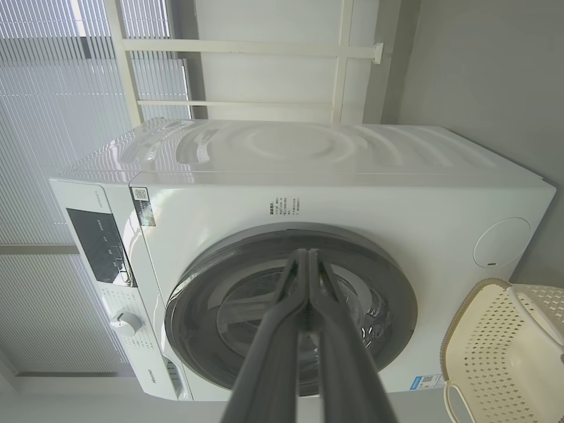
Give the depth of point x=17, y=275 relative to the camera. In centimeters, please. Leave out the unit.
174.5
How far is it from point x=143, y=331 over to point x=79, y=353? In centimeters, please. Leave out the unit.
202.9
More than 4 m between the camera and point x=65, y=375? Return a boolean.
false
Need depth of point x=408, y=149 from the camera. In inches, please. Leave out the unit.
25.2
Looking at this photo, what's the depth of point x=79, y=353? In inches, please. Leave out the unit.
80.3
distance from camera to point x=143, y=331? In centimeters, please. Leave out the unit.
58.0
